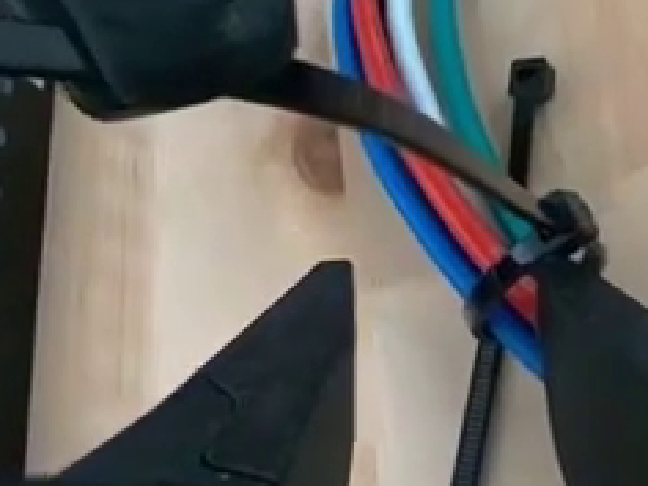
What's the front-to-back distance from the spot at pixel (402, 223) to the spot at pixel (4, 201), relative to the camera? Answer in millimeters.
45
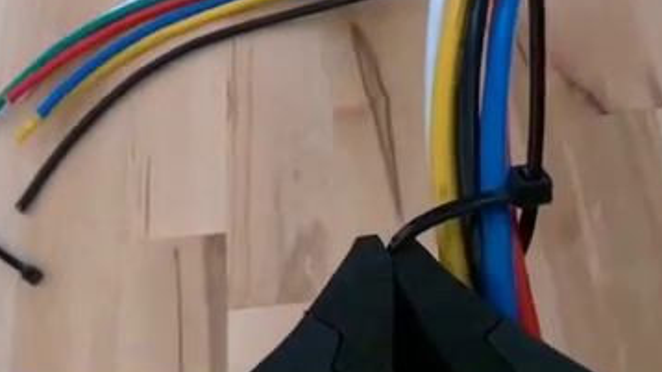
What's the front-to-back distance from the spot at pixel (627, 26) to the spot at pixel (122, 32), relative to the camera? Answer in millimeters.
43
